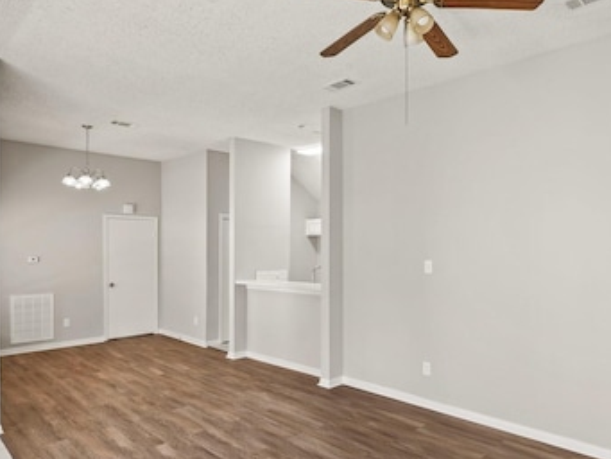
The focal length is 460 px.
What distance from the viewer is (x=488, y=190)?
384 cm

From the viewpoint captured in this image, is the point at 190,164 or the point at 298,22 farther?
the point at 190,164

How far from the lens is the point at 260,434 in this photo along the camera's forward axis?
3.57m

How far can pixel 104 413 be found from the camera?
401 centimetres

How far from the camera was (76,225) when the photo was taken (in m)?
6.82

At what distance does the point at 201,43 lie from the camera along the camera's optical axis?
3309mm

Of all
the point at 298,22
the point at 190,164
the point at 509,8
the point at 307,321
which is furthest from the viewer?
the point at 190,164

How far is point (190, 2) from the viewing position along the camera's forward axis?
276 centimetres

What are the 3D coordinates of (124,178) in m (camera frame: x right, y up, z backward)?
(-2.89, 0.80, -7.35)

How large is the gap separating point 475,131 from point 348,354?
2560mm

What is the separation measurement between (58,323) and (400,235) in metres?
5.15

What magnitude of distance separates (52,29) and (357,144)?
286 cm

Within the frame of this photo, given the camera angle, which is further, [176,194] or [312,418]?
[176,194]

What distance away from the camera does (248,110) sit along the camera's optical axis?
4.92 meters

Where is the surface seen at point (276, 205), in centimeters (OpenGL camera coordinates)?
(-42, 34, -668)

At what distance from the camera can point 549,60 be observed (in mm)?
3527

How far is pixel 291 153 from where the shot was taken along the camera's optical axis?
23.1 ft

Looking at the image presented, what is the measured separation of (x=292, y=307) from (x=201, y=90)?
2.69 meters

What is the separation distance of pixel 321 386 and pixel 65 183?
171 inches

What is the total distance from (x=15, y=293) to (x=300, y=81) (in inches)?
196

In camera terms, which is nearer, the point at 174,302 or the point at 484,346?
the point at 484,346

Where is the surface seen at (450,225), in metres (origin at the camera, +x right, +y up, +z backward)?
(1.28, 0.03, -4.07)

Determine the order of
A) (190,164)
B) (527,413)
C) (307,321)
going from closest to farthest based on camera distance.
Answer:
1. (527,413)
2. (307,321)
3. (190,164)
